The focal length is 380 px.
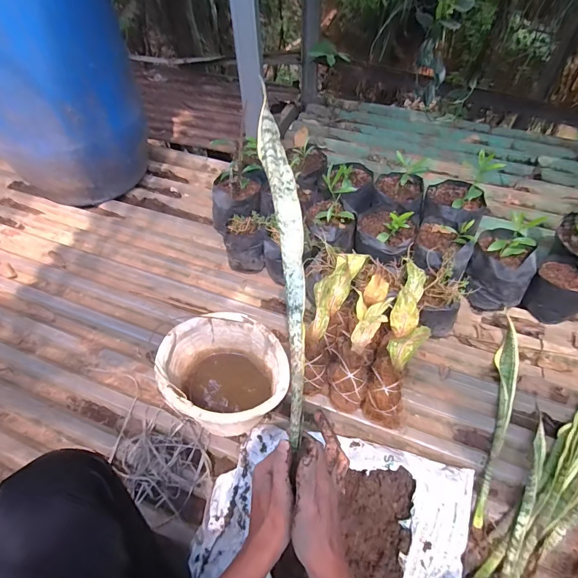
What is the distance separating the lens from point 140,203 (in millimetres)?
1321

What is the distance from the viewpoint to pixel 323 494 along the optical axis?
427mm

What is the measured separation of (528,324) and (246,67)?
41.21 inches

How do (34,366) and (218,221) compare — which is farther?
(218,221)

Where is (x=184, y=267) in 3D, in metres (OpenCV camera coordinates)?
(-0.316, -0.064, 1.157)

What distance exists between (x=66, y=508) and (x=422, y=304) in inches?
30.00

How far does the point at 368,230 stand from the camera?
102.9 centimetres

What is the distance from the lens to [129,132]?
4.089 ft

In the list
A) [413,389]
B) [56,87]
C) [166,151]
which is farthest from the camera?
[166,151]

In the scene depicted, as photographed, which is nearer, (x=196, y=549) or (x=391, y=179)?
(x=196, y=549)

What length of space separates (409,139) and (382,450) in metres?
1.242

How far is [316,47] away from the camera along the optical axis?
5.293 feet

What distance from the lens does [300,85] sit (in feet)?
5.646

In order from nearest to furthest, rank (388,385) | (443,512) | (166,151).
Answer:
1. (443,512)
2. (388,385)
3. (166,151)

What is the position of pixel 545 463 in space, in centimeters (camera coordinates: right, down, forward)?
(49.3, 33.5, 73.6)

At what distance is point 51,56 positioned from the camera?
38.21 inches

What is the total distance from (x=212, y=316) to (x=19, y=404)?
1.676 ft

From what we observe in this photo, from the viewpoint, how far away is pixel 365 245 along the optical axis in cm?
100.4

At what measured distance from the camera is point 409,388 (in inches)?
34.32

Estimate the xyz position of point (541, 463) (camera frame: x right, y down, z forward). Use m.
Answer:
(0.483, 0.335, 0.732)

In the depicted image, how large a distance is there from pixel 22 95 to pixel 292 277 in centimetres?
104.6

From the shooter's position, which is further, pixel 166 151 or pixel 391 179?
pixel 166 151

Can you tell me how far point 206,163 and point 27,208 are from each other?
633 mm
